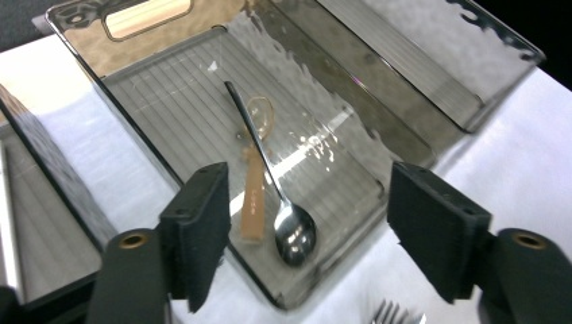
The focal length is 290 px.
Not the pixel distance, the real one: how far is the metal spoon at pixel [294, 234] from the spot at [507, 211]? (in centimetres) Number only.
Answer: 22.1
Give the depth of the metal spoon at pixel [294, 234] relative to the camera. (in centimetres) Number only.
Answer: 23.9
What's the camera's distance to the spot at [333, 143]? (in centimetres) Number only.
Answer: 28.6
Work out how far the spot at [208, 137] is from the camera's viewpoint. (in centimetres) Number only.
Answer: 26.8
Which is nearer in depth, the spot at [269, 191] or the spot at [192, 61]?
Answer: spot at [269, 191]
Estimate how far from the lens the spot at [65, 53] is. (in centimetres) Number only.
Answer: 28.2
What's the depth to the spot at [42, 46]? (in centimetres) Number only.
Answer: 28.1
